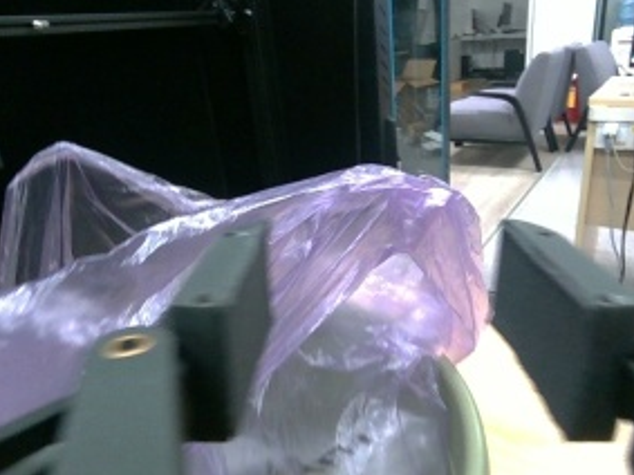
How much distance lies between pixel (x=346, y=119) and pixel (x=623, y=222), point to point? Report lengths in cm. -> 94.1 centimeters.
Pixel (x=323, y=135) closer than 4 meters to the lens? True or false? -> True.
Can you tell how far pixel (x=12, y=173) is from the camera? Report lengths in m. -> 1.134 meters.
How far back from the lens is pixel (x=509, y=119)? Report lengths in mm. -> 3140 millimeters.
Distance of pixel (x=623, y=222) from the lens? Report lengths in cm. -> 148.6 centimeters.
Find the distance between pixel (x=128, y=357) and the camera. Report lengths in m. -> 0.071 meters.
